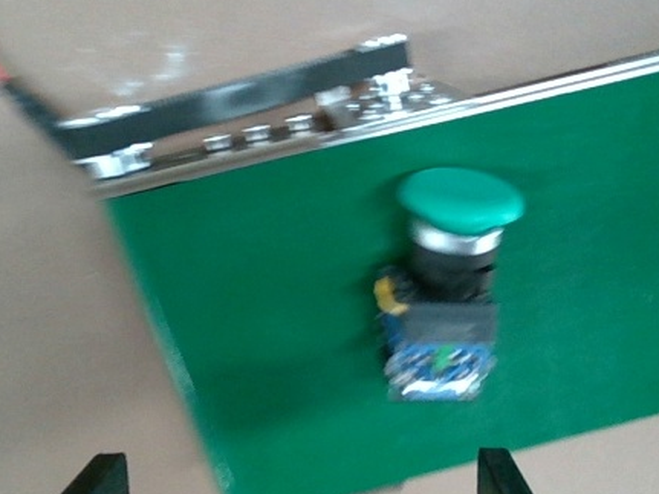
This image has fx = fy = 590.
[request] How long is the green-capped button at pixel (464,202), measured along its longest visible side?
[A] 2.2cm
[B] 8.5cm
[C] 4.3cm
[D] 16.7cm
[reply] C
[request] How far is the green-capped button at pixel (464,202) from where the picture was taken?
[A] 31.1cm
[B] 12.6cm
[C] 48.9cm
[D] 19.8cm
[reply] D
